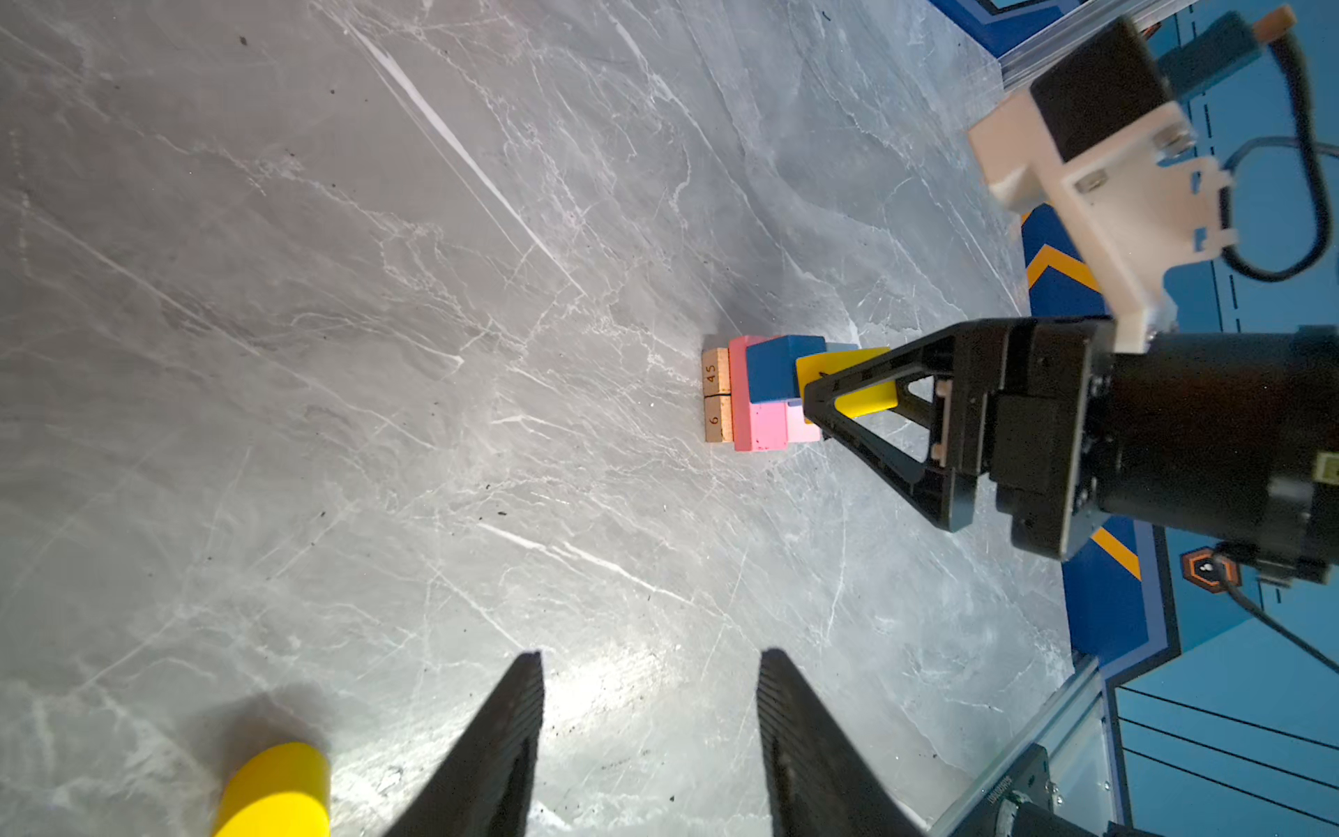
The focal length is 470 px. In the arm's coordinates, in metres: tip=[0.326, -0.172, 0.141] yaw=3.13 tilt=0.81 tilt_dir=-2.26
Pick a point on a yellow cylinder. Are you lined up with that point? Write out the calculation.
Yellow cylinder: pixel (275, 789)
Going straight down, the gripper lands at: (480, 574)
Offset right in the image ≈ -0.062 m
Offset up in the image ≈ -0.047 m
Image right, in the arm's axes = (cos(yaw), sin(yaw)) = (cos(3.13), sin(3.13)) = (-1.000, 0.012)
Image up, in the arm's axes = (-sin(yaw), cos(yaw)) = (-0.012, -1.000)
Move = offset right · image right + offset up · image up = -0.062 · (-1.000, 0.012) + (-0.047) · (-0.012, -1.000) = (0.063, 0.046) m
Goal = tip + move = (0.326, -0.172) + (0.063, 0.046) = (0.389, -0.126) m
Distance to move = √(0.063² + 0.046²) = 0.078 m
Lined up (within 0.02 m)? 0.078 ≥ 0.02, so no
